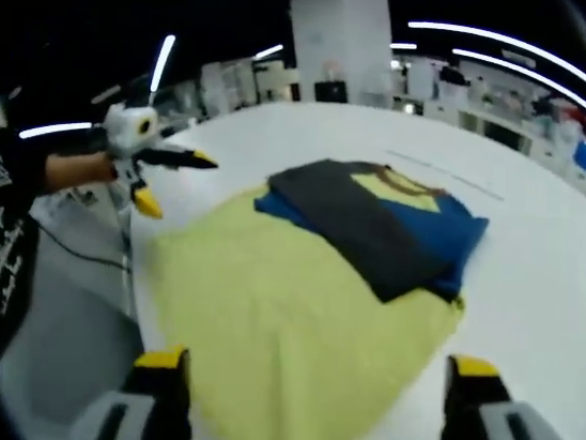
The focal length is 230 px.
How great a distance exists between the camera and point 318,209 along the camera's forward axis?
30.8 centimetres

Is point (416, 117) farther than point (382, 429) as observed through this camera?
Yes

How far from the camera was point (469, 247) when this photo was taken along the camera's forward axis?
0.195 metres

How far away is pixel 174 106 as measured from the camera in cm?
457.5

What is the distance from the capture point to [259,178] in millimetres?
441

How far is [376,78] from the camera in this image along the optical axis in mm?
2113

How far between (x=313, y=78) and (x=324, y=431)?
3194 millimetres

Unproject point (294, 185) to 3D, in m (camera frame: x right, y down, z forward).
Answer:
(0.002, -0.056, 0.365)

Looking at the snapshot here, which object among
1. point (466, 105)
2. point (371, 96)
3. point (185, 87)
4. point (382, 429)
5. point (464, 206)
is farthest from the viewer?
point (185, 87)

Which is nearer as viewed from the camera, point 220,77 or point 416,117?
point 416,117

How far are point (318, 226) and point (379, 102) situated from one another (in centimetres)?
282.7

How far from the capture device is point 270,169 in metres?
0.471

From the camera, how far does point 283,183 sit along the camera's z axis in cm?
37.3

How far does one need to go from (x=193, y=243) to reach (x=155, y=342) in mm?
152

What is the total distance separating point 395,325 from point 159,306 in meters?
0.251

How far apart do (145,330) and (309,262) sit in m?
0.205

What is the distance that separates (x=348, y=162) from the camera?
1.467 ft

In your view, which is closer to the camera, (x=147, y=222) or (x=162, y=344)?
(x=162, y=344)

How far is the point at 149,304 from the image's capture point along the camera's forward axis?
0.723 feet

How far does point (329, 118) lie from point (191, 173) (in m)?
0.610

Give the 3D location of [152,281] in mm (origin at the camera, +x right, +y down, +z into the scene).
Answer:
(-192, 74, 253)

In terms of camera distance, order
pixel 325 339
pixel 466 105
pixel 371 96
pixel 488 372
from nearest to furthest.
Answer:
pixel 488 372, pixel 325 339, pixel 466 105, pixel 371 96

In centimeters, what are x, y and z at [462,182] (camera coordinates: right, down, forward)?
(33.0, -8.7, 35.0)
